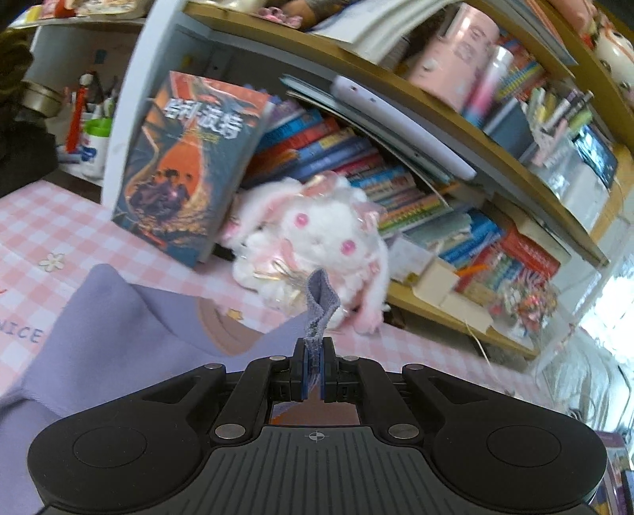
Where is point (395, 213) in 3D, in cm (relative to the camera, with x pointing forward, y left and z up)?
(47.6, -12.9, 10.0)

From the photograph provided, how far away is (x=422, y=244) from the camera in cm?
49.0

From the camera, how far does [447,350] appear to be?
482 mm

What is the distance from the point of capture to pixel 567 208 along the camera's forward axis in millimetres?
366

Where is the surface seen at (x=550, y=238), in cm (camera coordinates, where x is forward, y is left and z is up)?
(47.6, -48.4, 7.4)

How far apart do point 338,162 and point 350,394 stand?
39.6 centimetres

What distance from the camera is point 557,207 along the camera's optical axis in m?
0.38

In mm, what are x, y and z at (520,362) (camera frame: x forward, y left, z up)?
(581, -498, -218)

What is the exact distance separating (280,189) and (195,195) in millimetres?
104

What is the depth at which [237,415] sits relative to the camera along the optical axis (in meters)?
0.07

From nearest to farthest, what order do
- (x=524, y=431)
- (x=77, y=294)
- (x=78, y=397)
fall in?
(x=524, y=431) → (x=78, y=397) → (x=77, y=294)

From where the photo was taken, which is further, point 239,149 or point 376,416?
point 239,149

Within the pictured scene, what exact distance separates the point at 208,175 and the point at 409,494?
0.35m

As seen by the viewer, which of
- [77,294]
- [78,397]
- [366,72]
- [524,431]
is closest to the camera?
[524,431]

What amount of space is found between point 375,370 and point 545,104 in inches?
20.21

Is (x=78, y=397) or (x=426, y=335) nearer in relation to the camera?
(x=78, y=397)

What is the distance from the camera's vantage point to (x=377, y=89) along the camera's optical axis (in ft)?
1.15

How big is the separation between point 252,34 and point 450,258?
0.50 meters

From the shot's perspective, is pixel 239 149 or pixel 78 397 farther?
pixel 239 149

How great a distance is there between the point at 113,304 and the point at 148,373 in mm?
85

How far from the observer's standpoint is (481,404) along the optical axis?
0.212 ft

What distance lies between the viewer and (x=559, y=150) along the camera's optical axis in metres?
0.31

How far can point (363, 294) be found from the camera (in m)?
0.37
